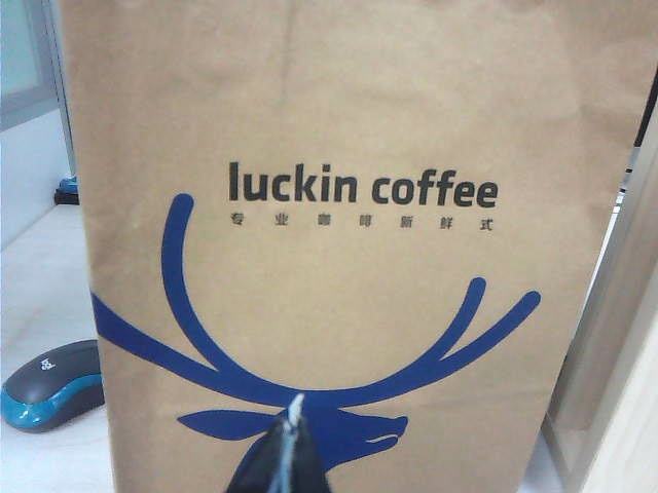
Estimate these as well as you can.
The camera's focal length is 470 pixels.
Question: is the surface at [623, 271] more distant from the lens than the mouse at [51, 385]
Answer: no

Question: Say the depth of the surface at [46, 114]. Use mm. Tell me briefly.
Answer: The range from the camera to the surface at [46, 114] is 638 millimeters.

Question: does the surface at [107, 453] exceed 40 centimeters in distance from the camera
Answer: no

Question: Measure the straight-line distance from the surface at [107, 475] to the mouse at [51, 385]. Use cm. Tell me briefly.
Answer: The distance of the surface at [107, 475] from the mouse at [51, 385] is about 7.6 centimeters.

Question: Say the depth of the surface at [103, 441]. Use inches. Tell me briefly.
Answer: The camera is separated from the surface at [103, 441] by 12.6 inches.

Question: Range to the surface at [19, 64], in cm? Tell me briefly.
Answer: The estimated depth of the surface at [19, 64] from the camera is 57.2 centimeters.

